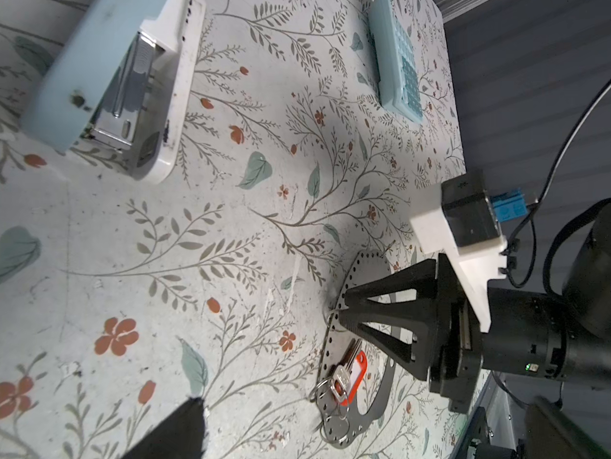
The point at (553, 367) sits 20.2 cm from the camera.
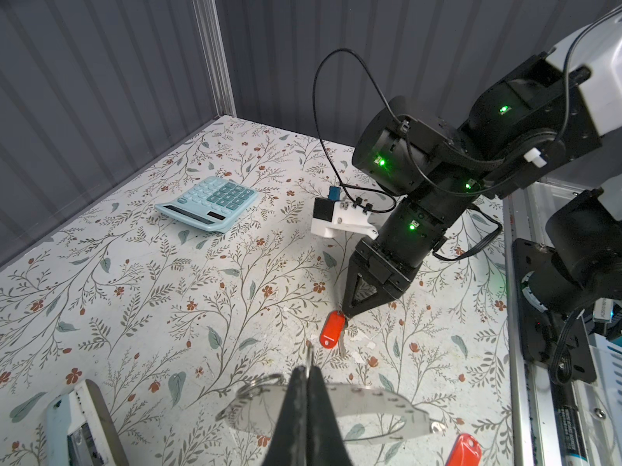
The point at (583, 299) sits 31.1 cm from the camera.
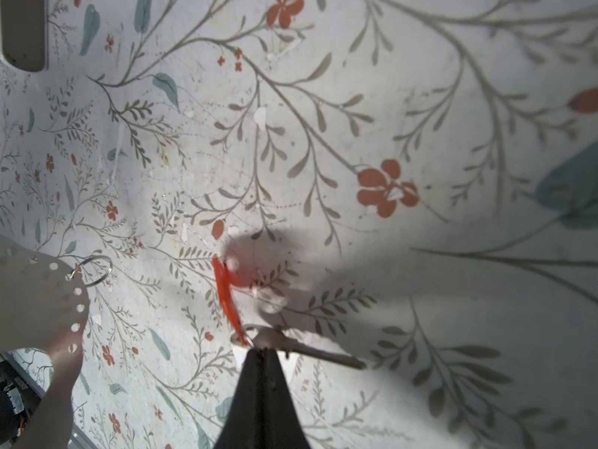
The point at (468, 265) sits 8.6 cm from the camera.
